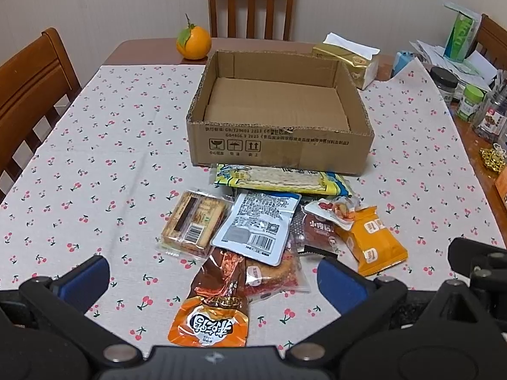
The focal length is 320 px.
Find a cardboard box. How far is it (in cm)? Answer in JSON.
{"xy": [261, 109], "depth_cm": 54.2}
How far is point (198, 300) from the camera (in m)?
0.313
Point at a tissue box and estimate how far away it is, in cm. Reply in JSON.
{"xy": [361, 68], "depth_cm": 58.5}
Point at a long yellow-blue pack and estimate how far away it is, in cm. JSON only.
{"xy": [264, 178], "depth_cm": 40.8}
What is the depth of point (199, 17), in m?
1.380
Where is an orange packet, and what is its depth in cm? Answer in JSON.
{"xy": [371, 242], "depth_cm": 33.5}
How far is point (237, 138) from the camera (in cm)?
42.2
